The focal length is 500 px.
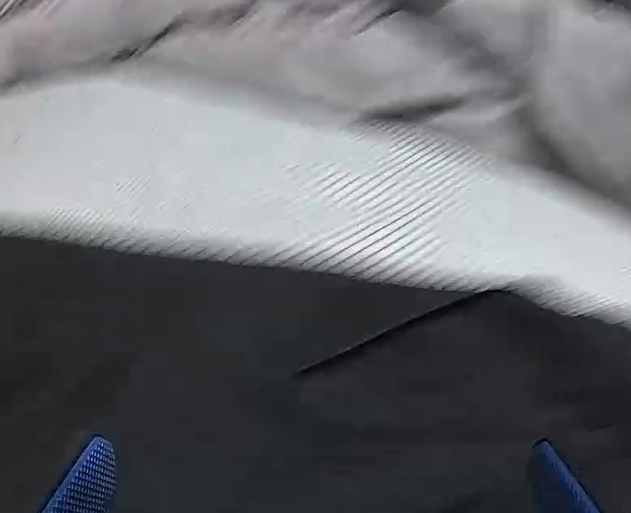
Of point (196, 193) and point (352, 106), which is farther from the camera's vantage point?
point (352, 106)

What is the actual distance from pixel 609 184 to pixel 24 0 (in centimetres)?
79.2

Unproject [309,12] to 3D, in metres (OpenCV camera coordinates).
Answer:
(-0.007, -0.310, 0.581)

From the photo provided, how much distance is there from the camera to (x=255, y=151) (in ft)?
1.362

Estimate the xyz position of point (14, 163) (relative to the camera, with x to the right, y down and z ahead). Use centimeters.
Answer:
(-24.4, -8.1, 34.8)

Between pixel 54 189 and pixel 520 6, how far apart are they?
54.4cm

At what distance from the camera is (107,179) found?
13.52 inches

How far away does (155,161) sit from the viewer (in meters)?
0.376

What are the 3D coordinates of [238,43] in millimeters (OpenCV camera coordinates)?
(-95, -267, 579)

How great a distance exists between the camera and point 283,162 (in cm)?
40.6

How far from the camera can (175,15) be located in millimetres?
611

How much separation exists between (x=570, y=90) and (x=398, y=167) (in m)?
0.241

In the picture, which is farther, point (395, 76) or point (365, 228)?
point (395, 76)

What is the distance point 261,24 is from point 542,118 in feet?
1.173

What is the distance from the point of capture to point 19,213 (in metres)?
0.297

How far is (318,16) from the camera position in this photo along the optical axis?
0.575 meters

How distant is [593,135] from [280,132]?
33.5 cm

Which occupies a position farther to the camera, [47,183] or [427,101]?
[427,101]

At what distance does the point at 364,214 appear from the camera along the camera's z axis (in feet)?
1.167

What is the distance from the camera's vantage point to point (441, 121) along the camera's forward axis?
55.3 centimetres

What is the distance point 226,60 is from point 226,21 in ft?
0.230
